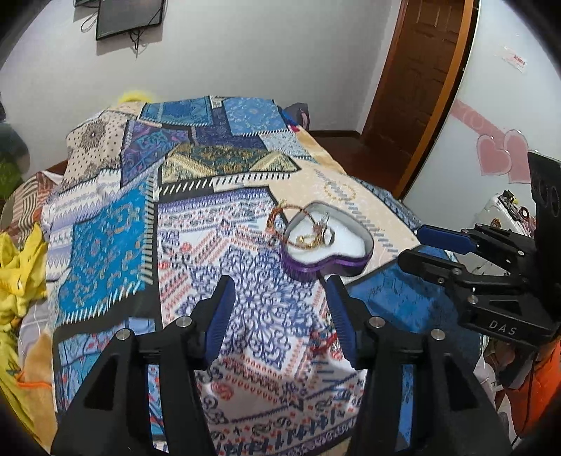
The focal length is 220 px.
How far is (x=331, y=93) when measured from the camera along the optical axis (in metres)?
1.596

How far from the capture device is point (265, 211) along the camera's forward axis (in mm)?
295

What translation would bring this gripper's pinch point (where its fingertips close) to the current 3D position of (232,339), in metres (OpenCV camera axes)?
(-0.041, 0.063, 0.034)

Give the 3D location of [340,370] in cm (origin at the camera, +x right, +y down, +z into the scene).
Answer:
(5.2, 12.7, 15.4)

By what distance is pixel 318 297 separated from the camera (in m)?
0.210

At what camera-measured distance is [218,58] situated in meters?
1.008

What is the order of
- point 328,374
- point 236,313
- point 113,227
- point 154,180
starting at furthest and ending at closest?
point 154,180, point 113,227, point 236,313, point 328,374

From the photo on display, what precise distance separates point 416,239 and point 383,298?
0.393 ft

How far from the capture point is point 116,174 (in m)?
0.368

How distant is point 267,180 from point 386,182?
162.2cm

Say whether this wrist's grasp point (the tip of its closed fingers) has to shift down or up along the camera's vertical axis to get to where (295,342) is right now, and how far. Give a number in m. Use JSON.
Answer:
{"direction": "down", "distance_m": 0.071}

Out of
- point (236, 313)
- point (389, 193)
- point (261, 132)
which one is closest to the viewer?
point (236, 313)

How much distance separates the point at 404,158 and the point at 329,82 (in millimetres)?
928

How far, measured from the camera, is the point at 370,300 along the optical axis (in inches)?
8.08

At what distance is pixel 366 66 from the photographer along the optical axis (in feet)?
4.858

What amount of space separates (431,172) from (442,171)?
0.078 meters

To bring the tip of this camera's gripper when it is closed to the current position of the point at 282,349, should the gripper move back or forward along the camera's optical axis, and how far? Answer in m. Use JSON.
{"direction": "forward", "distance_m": 0.039}

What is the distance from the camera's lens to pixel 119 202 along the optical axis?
266 millimetres

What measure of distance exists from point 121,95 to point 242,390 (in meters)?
1.490

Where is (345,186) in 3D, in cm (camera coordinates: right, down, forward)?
(10.9, -6.7, 34.9)

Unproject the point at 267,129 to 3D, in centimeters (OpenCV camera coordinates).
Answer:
(-4.6, -31.7, 66.1)

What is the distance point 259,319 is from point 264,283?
4.0cm

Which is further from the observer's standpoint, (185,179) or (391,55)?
(391,55)

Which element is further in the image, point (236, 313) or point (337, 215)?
point (337, 215)

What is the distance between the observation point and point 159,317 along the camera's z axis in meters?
0.157

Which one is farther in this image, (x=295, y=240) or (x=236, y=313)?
(x=295, y=240)

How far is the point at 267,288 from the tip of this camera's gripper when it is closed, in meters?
0.090
